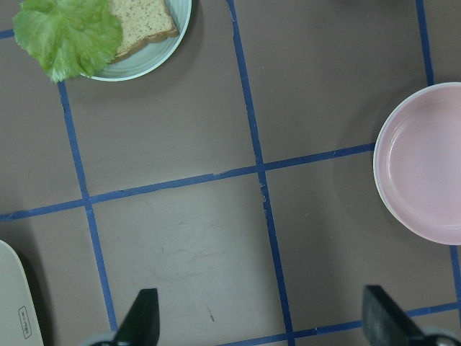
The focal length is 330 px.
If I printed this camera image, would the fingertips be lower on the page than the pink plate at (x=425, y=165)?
yes
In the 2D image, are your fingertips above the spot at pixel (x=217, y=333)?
yes
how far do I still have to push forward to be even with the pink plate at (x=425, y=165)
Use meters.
0.290
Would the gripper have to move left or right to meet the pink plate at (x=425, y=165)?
right
